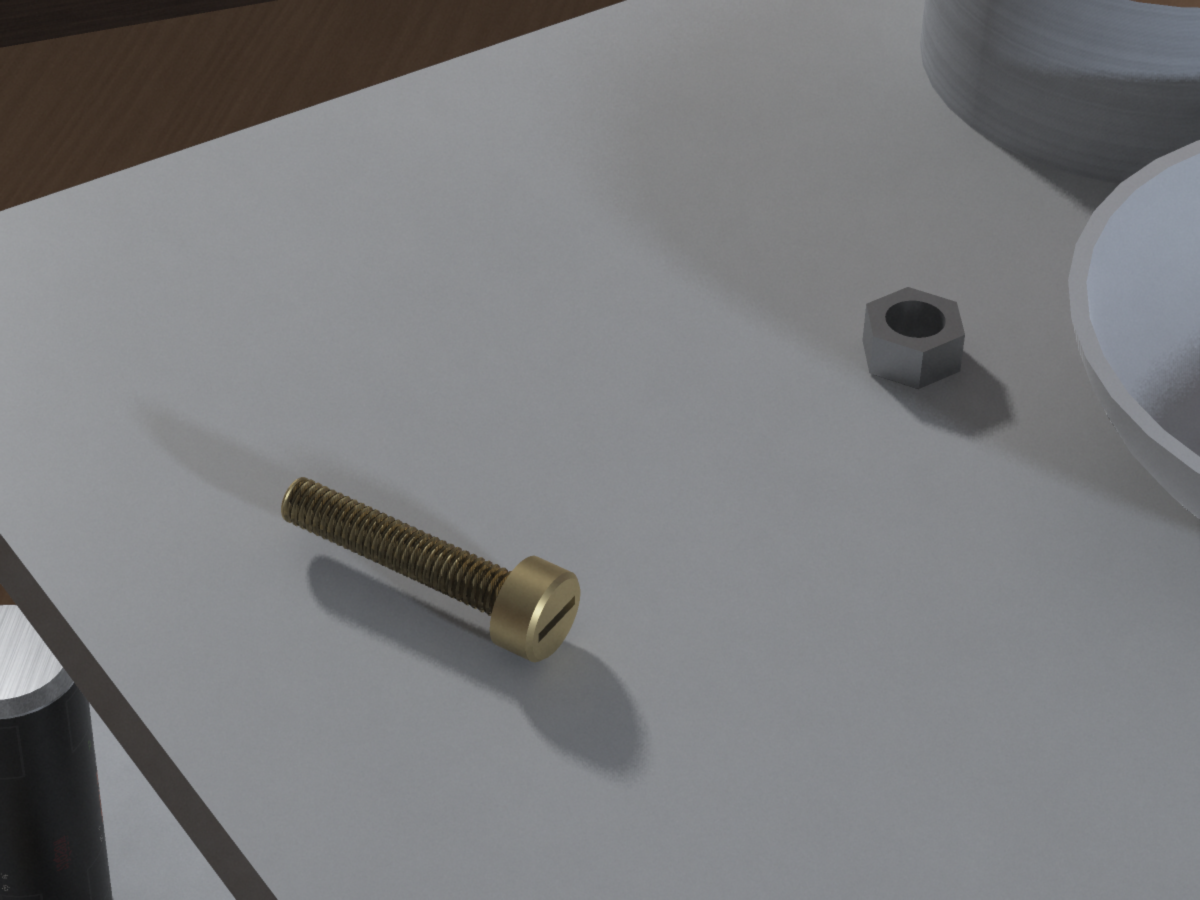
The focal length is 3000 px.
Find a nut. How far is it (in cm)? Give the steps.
Pixel: (913, 337)
Opposite edges: (863, 331), (963, 344)
Span in pixels = √((963 − 863)² + (344 − 331)²) = 101 px
True span ≈ 1.7 cm
Distance from the camera = focal length × true span / span in pixels = 3000 × 1.7 / 101 = 50.5 cm
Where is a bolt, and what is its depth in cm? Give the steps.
Pixel: (510, 598)
Opposite edges: (284, 495), (571, 625)
Span in pixels = √((571 − 284)² + (625 − 495)²) = 315 px
True span ≈ 5.2 cm
Distance from the camera = focal length × true span / span in pixels = 3000 × 5.2 / 315 = 49.5 cm
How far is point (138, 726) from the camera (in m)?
0.459
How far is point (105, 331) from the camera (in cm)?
52.8
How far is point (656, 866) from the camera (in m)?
0.436
